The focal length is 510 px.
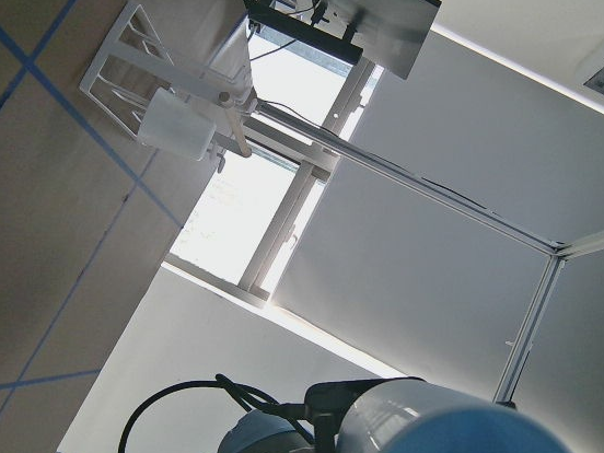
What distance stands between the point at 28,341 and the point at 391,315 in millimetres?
1943

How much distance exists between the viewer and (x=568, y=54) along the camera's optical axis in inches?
97.92

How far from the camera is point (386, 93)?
2782 millimetres

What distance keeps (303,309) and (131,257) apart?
5.066 feet

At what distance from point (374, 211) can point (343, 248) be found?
0.26 m

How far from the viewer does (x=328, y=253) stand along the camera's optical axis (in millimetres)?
2591

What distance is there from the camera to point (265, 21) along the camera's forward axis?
1.17m

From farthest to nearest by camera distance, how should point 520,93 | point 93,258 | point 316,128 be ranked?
point 520,93 > point 316,128 > point 93,258

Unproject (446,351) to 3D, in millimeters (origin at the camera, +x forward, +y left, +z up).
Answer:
(2493, -720, -623)

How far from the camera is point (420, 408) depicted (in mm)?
177

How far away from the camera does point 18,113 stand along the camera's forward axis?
1.827 feet

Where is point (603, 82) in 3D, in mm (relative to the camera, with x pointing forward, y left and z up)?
(2447, -1458, 697)

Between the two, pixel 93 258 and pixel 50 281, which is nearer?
pixel 50 281

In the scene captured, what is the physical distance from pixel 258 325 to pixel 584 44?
2025 mm

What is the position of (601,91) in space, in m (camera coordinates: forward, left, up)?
(2.515, -1.488, 0.672)

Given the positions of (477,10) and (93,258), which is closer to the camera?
(93,258)

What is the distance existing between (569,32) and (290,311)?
186.1 centimetres

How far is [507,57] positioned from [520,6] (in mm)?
407

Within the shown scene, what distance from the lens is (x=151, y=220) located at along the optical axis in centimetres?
108.5

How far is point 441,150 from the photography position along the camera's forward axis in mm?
2722

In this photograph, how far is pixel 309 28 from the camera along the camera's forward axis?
1.15 meters

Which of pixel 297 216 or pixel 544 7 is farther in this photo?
pixel 297 216

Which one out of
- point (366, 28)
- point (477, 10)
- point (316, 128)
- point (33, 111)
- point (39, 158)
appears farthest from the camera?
point (477, 10)
